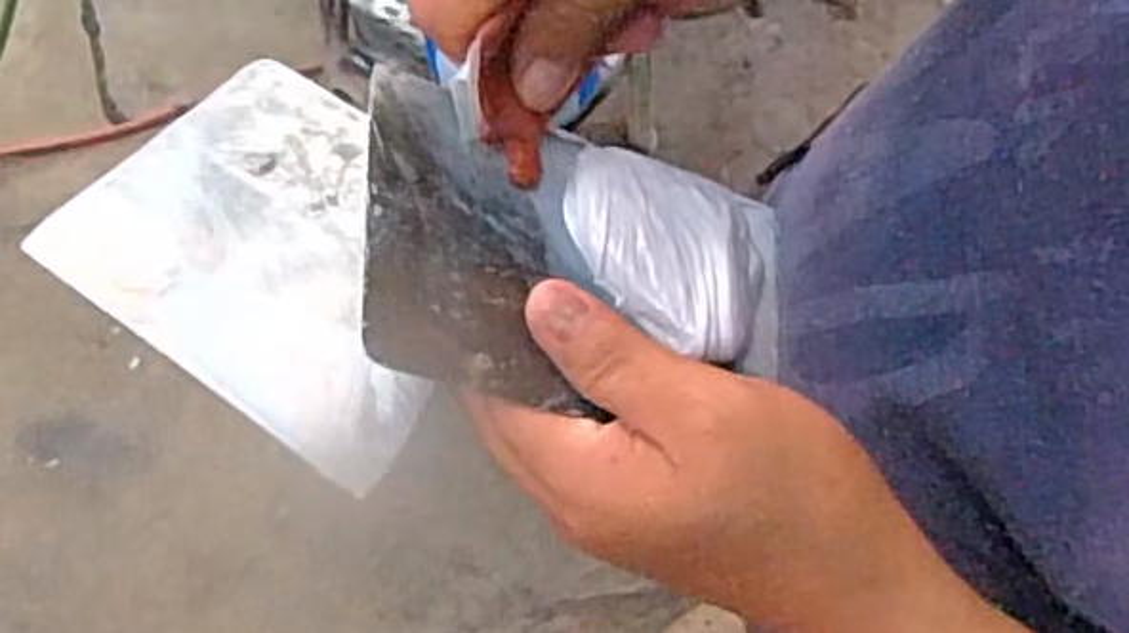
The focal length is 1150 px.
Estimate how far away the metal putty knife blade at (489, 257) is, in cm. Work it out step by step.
Opposite edges: (378, 65), (610, 419)
Actual size ~ 12.0 cm
Size in the image = sqrt((610 - 378)**2 + (419 - 65)**2) = 423 px
Depth = focal length * actual size / size in the image = 1150 * 12.0 / 423 = 32.6 cm
